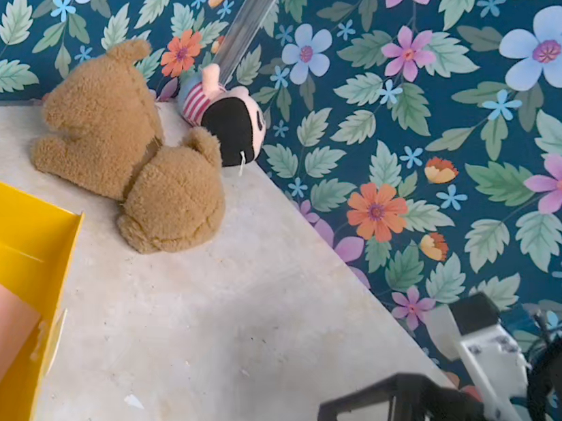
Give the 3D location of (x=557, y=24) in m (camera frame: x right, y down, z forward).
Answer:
(0.306, -0.207, 0.684)

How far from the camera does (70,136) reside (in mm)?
482

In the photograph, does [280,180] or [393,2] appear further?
[280,180]

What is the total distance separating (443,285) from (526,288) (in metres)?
0.097

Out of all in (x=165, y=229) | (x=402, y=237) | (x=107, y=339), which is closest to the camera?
(x=107, y=339)

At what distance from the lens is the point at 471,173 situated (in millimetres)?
759

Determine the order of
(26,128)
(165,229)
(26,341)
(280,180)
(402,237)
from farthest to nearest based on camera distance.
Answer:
(280,180) > (402,237) > (26,128) > (165,229) > (26,341)

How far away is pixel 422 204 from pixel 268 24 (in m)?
0.386

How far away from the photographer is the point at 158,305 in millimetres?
493

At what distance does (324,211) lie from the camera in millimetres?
876

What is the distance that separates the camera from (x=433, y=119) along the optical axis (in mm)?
768

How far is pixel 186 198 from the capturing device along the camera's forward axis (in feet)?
1.596

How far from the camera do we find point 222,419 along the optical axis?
1.482ft

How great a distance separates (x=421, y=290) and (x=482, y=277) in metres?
0.085

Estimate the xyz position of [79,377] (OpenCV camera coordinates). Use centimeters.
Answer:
(-17.8, 14.3, 37.8)

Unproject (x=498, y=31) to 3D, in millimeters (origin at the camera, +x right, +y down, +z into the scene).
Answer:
(258, -215, 711)

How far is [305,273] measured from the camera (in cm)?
70.9

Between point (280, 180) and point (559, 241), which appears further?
point (280, 180)

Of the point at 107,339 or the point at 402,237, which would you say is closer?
the point at 107,339

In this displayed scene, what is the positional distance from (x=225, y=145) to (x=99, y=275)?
32.5 cm

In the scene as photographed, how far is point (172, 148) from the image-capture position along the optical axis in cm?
51.1

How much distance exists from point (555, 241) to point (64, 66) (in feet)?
2.277

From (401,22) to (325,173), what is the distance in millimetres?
241
